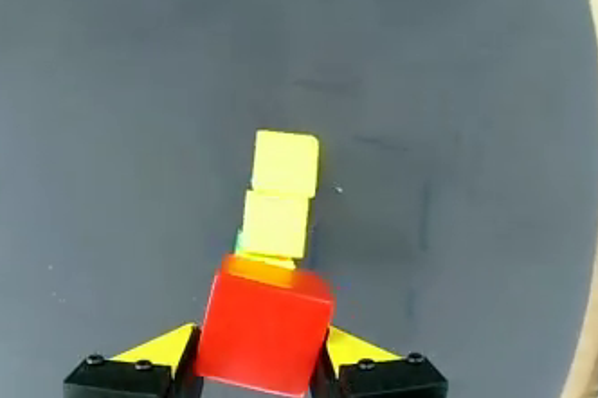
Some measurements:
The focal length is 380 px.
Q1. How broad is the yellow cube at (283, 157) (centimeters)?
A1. 3.1 centimeters

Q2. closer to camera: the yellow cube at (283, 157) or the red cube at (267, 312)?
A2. The red cube, I think.

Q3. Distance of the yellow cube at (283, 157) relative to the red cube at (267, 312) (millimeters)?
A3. ~110 millimeters

